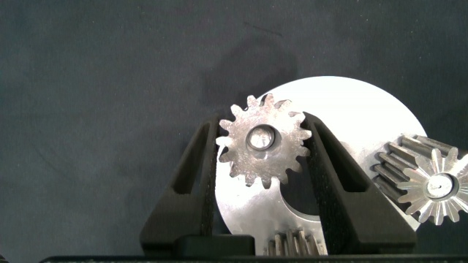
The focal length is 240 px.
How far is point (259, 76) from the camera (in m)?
0.148
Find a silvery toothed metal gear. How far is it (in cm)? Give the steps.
Location: (262, 142)
Edge pixels: (260, 178), (267, 94)
Size in pixels = √((267 − 260)² + (178 − 94)²) = 84 px
Physical size ≈ 3.7 cm
Distance from the camera = focal length × physical size / size in pixels = 240 × 3.7 / 84 = 10.6 cm
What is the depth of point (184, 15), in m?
0.146
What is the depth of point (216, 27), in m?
0.145
